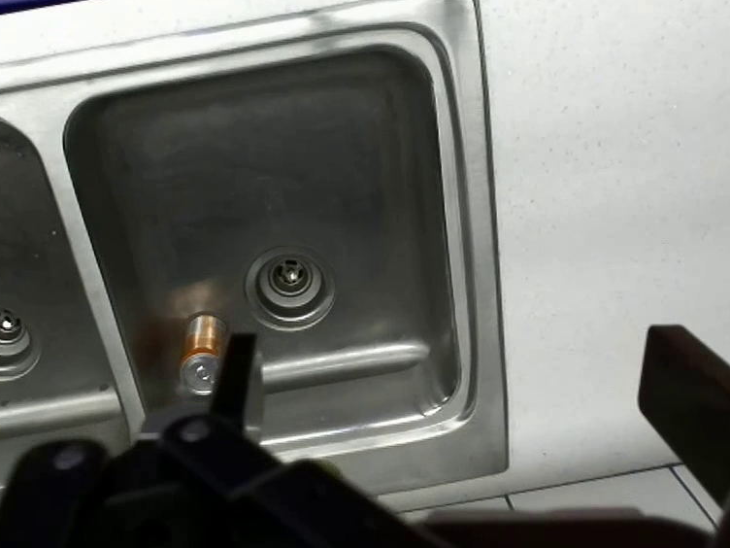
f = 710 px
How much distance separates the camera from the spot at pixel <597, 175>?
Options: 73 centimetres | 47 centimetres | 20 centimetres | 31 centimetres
73 centimetres
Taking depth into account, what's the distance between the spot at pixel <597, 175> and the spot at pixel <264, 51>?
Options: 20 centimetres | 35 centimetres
35 centimetres
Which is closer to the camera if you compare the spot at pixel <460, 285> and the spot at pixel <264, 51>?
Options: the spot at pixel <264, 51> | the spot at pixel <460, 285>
the spot at pixel <264, 51>
